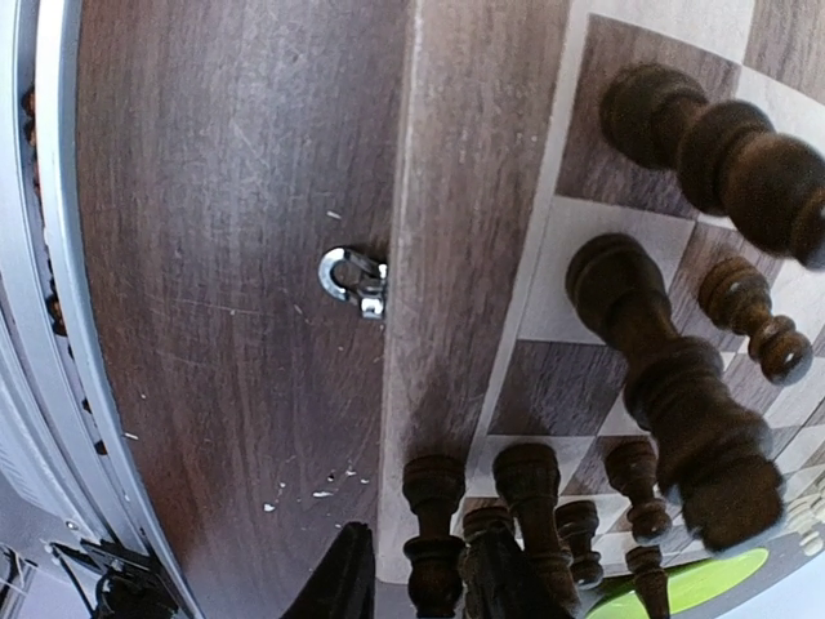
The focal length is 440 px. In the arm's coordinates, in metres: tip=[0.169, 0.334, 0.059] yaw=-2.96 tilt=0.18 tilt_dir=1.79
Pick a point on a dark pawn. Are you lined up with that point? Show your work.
Dark pawn: at (752, 174)
Where the gripper would land: (426, 540)
Gap right in the picture ≈ 0.031 m
Gap up in the picture ≈ 0.089 m
Picture right, in the arm's axes = (cos(yaw), sin(yaw)) = (cos(-2.96), sin(-2.96)) = (-0.984, -0.181)
Picture up, in the arm's axes = (-sin(yaw), cos(yaw)) = (0.181, -0.984)
Move = gap right × picture right + gap up × picture up = 0.031 × (-0.984, -0.181) + 0.089 × (0.181, -0.984) = (-0.014, -0.093) m
New position = tip + move = (0.169, 0.334) + (-0.014, -0.093) = (0.155, 0.241) m
Distance to move = √((-0.014)² + (-0.093)²) = 0.094 m
Lined up (within 0.02 m)? 0.094 ≥ 0.02, so no
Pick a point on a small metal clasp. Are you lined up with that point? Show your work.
Small metal clasp: at (368, 293)
Where the gripper would land: (426, 540)
Gap right in the picture ≈ -0.011 m
Gap up in the picture ≈ 0.046 m
Picture right, in the arm's axes = (cos(yaw), sin(yaw)) = (cos(-2.96), sin(-2.96)) = (-0.984, -0.181)
Picture up, in the arm's axes = (-sin(yaw), cos(yaw)) = (0.181, -0.984)
Move = gap right × picture right + gap up × picture up = -0.011 × (-0.984, -0.181) + 0.046 × (0.181, -0.984) = (0.019, -0.043) m
New position = tip + move = (0.169, 0.334) + (0.019, -0.043) = (0.188, 0.291) m
Distance to move = √(0.019² + (-0.043)²) = 0.047 m
Lined up (within 0.02 m)? 0.047 ≥ 0.02, so no
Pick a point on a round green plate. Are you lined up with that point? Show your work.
Round green plate: at (698, 583)
Where the gripper would land: (426, 540)
Gap right in the picture ≈ 0.227 m
Gap up in the picture ≈ -0.246 m
Picture right, in the arm's axes = (cos(yaw), sin(yaw)) = (cos(-2.96), sin(-2.96)) = (-0.984, -0.181)
Picture up, in the arm's axes = (-sin(yaw), cos(yaw)) = (0.181, -0.984)
Move = gap right × picture right + gap up × picture up = 0.227 × (-0.984, -0.181) + (-0.246) × (0.181, -0.984) = (-0.268, 0.201) m
New position = tip + move = (0.169, 0.334) + (-0.268, 0.201) = (-0.099, 0.535) m
Distance to move = √((-0.268)² + 0.201²) = 0.335 m
Lined up (within 0.02 m)? 0.335 ≥ 0.02, so no
